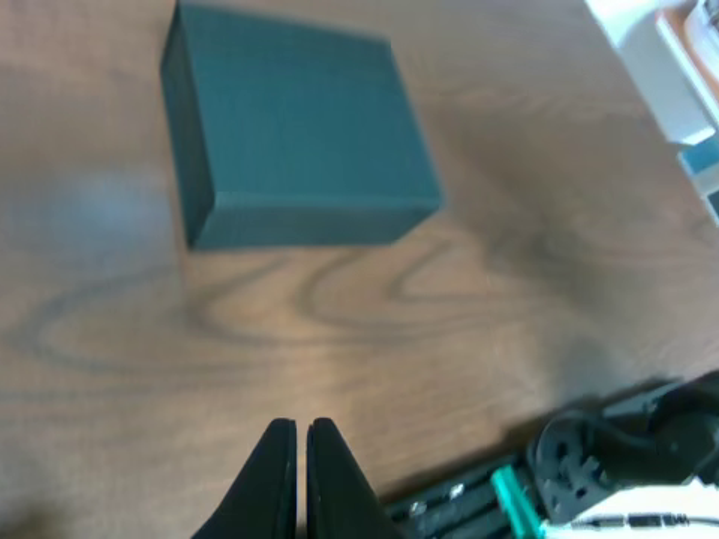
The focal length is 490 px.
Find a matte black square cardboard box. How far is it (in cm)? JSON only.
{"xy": [303, 165], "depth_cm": 35.8}
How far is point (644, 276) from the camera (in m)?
0.647
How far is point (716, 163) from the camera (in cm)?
105.1
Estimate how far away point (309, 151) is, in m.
0.366
